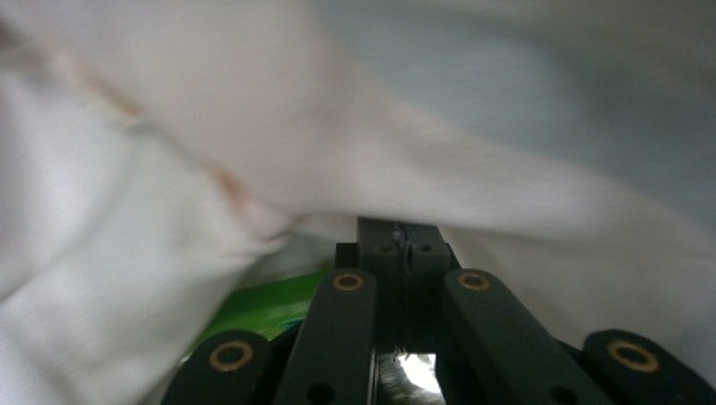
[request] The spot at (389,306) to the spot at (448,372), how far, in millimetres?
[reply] 17 mm
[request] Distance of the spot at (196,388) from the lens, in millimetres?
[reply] 50 mm
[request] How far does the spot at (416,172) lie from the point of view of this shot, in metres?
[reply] 0.087 m
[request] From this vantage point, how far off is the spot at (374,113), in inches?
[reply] 3.3 in
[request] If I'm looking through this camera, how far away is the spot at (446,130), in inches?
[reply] 3.4 in
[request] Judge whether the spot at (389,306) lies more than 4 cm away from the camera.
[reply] yes
